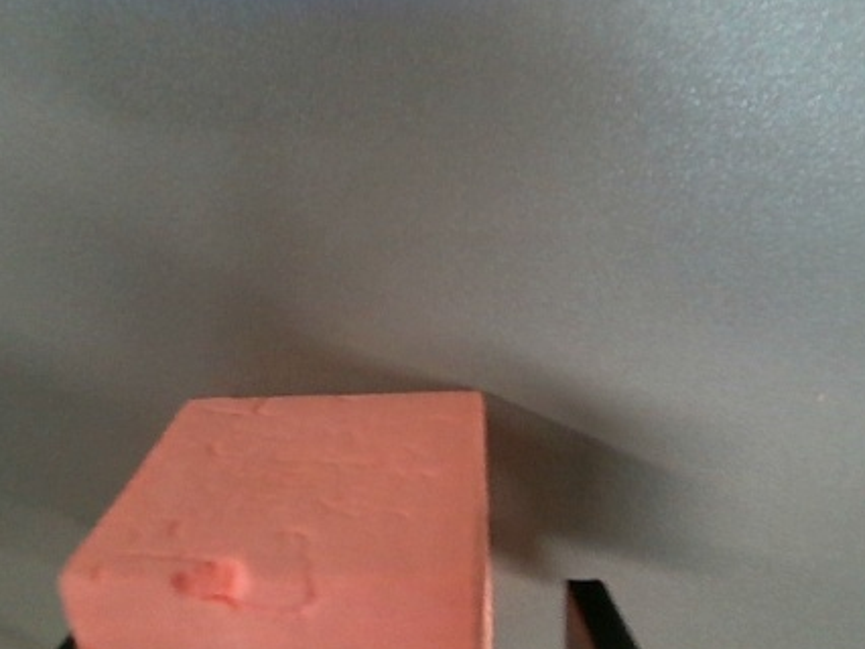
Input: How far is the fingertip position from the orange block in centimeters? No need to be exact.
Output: 7 cm
